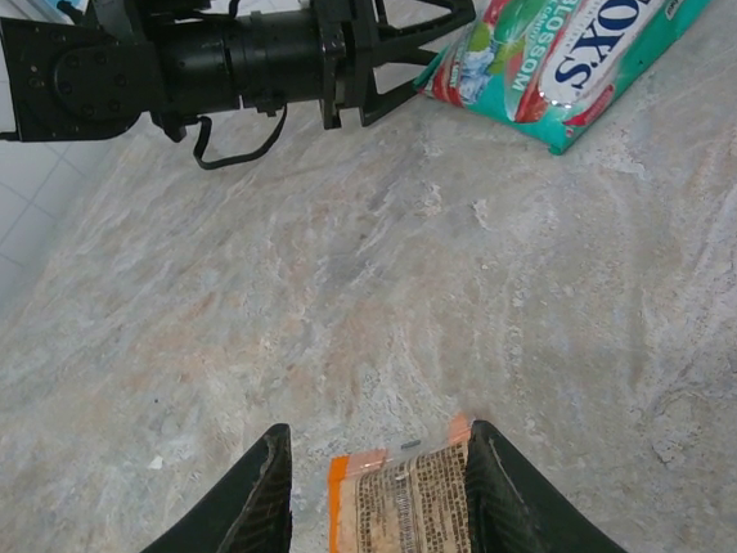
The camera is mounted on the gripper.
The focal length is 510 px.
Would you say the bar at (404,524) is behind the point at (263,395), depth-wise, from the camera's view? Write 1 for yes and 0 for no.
0

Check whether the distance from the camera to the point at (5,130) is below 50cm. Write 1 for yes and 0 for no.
1

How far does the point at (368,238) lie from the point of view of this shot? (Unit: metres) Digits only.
0.321

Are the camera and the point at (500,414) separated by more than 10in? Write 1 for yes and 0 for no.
0

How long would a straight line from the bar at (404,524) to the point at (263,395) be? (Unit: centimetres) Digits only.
12.5

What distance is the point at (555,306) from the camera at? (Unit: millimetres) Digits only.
228

